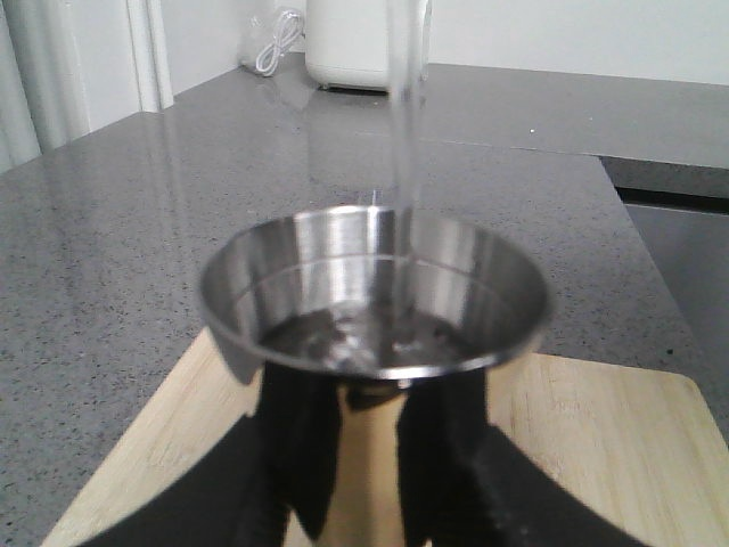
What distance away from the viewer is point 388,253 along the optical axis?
3.57 inches

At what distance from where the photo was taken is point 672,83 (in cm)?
121.4

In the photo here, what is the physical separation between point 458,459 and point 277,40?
1088 millimetres

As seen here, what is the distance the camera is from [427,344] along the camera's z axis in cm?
9.1

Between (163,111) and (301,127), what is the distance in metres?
0.201

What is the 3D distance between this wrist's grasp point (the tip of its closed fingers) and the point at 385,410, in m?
0.063

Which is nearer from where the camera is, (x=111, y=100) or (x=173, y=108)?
(x=111, y=100)

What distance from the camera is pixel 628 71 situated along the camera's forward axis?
4.042ft

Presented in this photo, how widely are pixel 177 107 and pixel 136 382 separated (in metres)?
0.599

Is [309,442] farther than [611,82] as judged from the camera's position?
No

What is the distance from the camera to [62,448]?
0.268 m

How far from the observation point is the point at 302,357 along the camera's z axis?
0.092 metres

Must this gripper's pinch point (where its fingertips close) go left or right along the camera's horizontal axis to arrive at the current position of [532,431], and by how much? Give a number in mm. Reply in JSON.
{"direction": "right", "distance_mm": 81}

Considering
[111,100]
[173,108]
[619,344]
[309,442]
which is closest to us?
[309,442]

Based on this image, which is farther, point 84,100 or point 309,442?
point 84,100

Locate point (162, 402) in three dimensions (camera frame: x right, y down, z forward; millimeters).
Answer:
(-99, 74, 275)

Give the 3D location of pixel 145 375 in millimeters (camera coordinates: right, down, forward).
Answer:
(-122, 69, 315)

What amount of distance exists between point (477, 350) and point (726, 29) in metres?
1.386

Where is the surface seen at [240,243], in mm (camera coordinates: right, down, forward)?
(-18, -1, 82)

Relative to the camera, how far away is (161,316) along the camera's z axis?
36.7cm

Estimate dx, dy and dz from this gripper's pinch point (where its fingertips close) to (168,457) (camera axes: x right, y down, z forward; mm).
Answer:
(-85, 57, 129)

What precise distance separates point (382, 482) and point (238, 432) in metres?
0.032

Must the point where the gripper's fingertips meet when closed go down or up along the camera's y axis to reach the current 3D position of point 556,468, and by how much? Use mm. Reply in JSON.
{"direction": "down", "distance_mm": 64}

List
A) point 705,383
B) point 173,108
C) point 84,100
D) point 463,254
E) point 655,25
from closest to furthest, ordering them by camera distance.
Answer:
point 463,254 → point 705,383 → point 84,100 → point 173,108 → point 655,25

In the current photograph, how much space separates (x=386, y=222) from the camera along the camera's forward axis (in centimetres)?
8.8

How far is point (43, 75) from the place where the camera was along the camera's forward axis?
0.622 meters

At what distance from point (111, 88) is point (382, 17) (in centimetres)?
42.2
